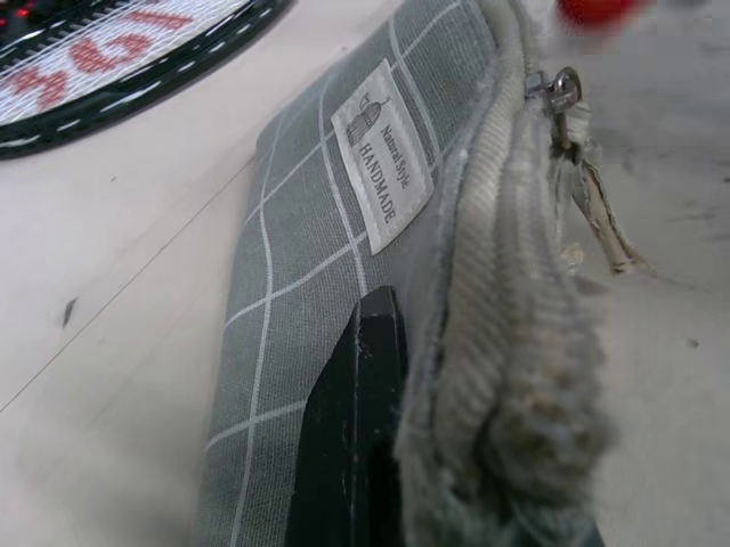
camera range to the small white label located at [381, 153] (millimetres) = 124
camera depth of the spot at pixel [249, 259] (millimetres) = 162
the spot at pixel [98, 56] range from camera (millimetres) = 362
